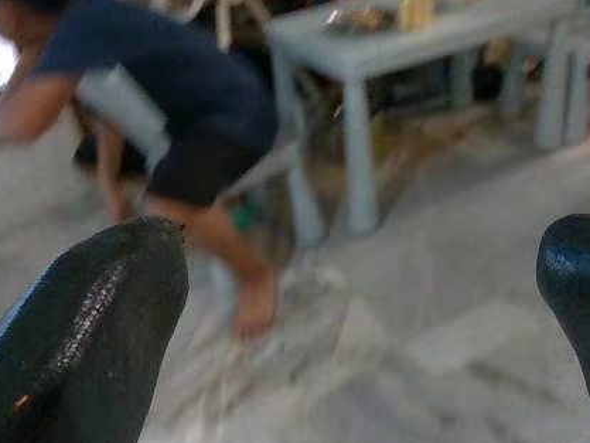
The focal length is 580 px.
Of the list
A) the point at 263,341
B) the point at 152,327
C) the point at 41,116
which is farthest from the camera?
the point at 263,341

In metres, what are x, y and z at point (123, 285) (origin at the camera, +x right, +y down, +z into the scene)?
(-0.023, 0.008, 0.078)

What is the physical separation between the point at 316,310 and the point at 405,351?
22.7 cm

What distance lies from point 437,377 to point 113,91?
0.782 m

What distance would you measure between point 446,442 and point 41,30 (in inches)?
38.68

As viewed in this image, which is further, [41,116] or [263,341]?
[263,341]

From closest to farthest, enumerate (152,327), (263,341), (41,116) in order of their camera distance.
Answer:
(152,327)
(41,116)
(263,341)

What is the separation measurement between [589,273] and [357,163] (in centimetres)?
127.9

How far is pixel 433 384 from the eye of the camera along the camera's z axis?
1057mm

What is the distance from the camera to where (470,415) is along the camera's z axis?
99.3cm

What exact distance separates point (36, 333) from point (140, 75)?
104.5 centimetres

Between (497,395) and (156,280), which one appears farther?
(497,395)

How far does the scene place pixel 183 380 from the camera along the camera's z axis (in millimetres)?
1175

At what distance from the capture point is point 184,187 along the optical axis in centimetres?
108.2

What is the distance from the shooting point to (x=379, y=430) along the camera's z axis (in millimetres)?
1001

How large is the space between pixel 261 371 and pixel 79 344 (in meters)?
1.126

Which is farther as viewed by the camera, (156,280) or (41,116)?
(41,116)

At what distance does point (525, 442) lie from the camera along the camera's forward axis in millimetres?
939

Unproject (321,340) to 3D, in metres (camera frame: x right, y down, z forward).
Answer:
(0.056, 0.245, 1.194)

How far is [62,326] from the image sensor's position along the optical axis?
0.068 meters

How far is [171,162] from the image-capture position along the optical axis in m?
1.108

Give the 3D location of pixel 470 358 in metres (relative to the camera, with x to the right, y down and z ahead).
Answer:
(0.336, 0.263, 1.091)

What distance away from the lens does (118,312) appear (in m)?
0.075
